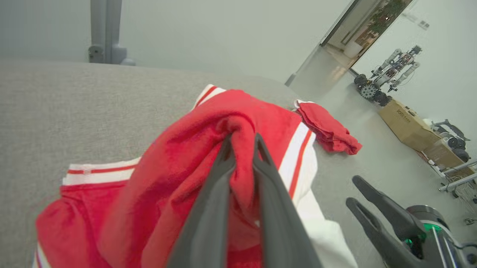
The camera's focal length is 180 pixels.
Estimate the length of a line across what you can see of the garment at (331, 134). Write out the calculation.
Physical size ≈ 18.2 cm
Edge pixels: (297, 100), (351, 154)
Size in the image = √((351 − 297)² + (154 − 100)²) = 76 px
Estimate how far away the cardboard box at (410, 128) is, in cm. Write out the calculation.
Physical size ≈ 64.8 cm
Edge pixels: (386, 105), (428, 146)
Size in the image = √((428 − 386)² + (146 − 105)²) = 59 px
Distance from the camera = focal length × physical size / size in the image = 180 × 64.8 / 59 = 197.7 cm
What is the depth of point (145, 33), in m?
0.513
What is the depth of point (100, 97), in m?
0.216
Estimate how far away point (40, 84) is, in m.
0.191
